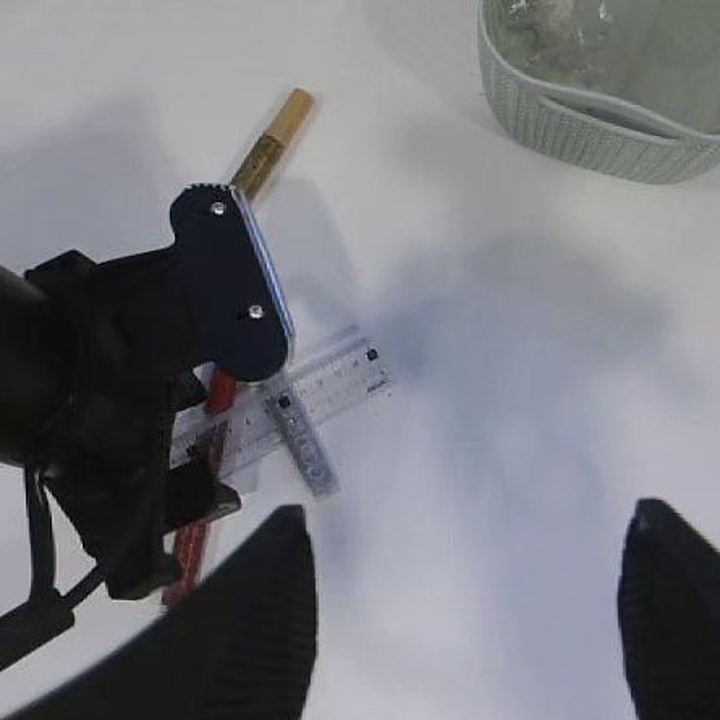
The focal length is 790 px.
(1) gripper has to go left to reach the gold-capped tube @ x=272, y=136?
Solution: yes
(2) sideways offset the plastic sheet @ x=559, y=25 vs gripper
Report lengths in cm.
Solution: right 5.7 cm
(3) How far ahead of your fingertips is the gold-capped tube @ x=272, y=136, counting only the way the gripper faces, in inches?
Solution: 13.5 in
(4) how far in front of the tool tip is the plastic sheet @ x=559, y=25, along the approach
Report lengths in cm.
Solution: 35.9 cm
